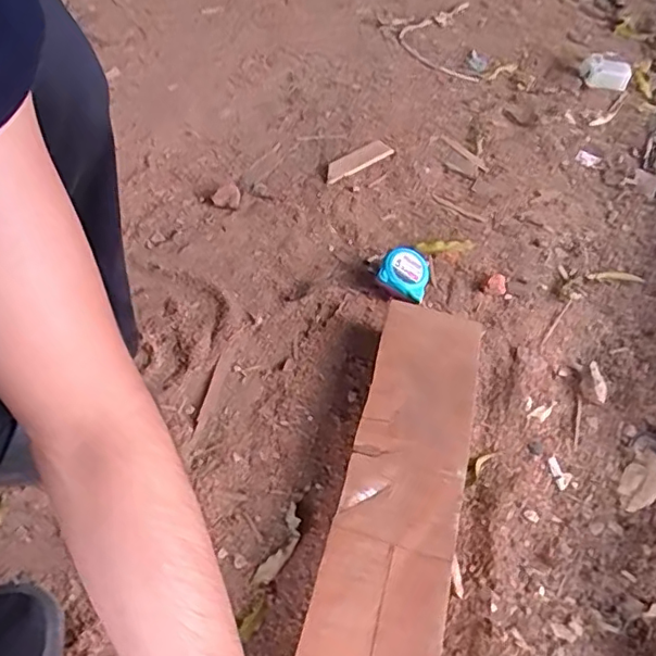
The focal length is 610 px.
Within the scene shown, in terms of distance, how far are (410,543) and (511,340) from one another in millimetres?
329

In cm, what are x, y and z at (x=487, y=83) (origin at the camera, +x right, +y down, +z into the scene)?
(31.0, -47.7, 118.1)

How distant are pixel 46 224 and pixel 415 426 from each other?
434mm

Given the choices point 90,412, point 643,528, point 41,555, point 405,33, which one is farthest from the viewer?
point 405,33

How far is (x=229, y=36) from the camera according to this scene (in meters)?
1.263

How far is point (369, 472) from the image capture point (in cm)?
58.9

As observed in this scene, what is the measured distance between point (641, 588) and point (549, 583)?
0.100 meters

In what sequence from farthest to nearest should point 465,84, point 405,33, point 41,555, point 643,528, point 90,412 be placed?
1. point 405,33
2. point 465,84
3. point 643,528
4. point 41,555
5. point 90,412

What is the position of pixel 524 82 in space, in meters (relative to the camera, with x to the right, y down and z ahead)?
(0.383, -0.480, 1.185)

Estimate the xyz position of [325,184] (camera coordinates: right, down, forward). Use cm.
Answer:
(-0.4, -22.0, 92.9)

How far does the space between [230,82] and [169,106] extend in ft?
0.433

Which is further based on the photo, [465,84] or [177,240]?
[465,84]

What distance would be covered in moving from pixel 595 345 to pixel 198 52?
922 millimetres

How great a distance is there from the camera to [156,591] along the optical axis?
31.0 cm

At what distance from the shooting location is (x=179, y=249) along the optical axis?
2.750 ft

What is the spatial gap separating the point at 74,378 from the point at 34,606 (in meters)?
0.289

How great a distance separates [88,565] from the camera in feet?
1.065

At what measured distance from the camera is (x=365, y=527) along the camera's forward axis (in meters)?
0.555

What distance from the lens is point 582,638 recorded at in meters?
0.569

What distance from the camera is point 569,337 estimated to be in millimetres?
802

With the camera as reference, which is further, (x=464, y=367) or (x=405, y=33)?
(x=405, y=33)

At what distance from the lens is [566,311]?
32.33 inches

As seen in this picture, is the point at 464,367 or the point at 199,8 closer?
the point at 464,367
